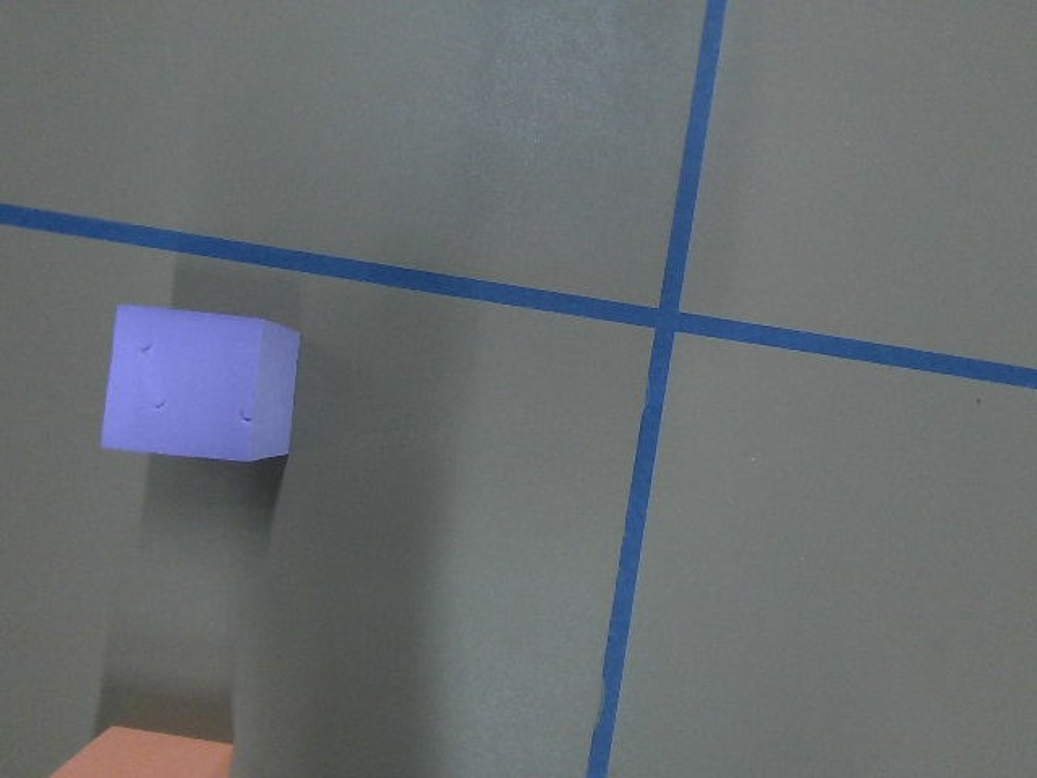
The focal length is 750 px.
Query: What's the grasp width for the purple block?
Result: 3.0 inches
